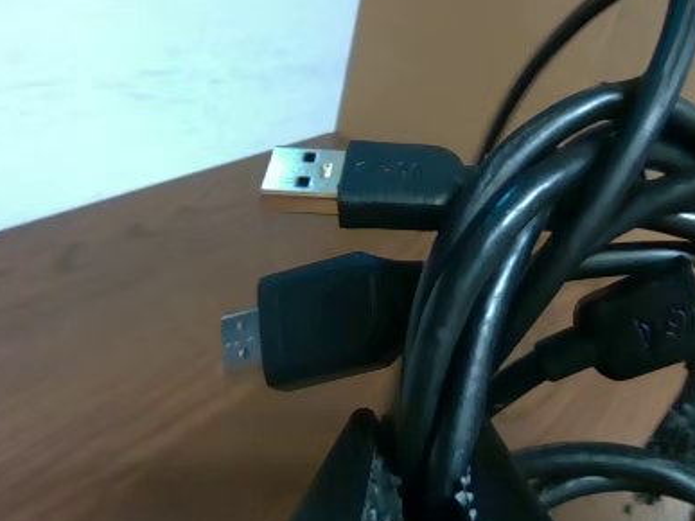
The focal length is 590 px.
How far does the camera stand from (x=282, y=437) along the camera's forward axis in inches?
20.03

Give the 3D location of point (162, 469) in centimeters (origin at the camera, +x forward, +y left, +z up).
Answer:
(46.7, 13.7, -15.7)

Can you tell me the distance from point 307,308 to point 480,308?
0.147 ft

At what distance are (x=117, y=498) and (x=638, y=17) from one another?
2.545 ft

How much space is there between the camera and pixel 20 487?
44.1 cm

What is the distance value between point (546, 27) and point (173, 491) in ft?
2.378

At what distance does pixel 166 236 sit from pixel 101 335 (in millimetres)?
174

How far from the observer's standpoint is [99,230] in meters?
0.703

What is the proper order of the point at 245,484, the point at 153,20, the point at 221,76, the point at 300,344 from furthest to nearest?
1. the point at 221,76
2. the point at 153,20
3. the point at 245,484
4. the point at 300,344

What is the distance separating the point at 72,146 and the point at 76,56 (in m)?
0.099

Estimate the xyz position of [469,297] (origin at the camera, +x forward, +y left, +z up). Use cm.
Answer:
(8.0, -1.7, -0.5)

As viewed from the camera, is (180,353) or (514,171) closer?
(514,171)

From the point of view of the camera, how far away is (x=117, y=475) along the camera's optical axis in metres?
0.459

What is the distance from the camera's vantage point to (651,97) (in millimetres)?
78

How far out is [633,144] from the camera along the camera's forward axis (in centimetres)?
7.9

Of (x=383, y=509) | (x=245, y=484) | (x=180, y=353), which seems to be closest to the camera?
(x=383, y=509)

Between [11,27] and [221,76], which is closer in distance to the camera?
[11,27]

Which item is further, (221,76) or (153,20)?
(221,76)

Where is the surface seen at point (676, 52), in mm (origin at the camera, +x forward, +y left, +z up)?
(79, -48, 30)

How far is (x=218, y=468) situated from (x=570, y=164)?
1.480ft

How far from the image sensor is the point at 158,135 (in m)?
0.774

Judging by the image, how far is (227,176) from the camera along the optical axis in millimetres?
864

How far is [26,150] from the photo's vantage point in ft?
2.131
